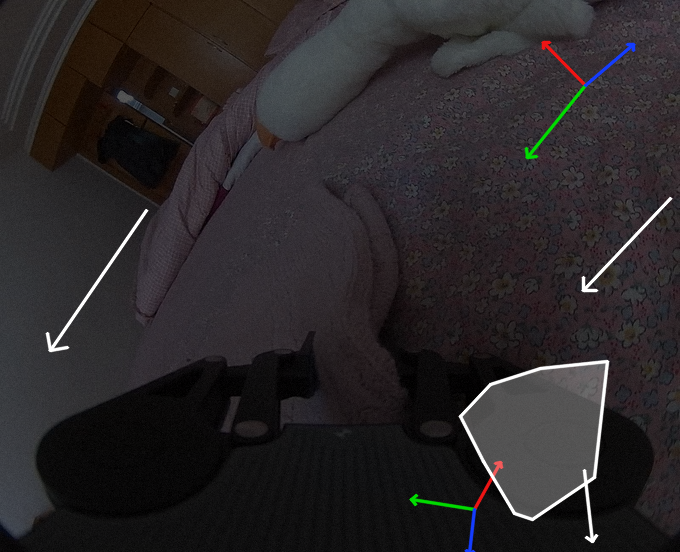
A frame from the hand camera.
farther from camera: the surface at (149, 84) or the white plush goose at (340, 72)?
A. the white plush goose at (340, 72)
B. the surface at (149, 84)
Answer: B
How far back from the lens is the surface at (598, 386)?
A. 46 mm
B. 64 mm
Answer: B
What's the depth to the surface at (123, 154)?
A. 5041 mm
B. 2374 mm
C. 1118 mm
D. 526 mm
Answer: B
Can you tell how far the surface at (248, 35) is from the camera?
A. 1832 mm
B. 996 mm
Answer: A
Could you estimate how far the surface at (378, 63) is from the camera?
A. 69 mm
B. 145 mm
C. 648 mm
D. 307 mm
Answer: D
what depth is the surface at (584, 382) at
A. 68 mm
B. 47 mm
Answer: A
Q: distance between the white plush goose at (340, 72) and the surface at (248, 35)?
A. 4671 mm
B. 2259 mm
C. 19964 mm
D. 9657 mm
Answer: B
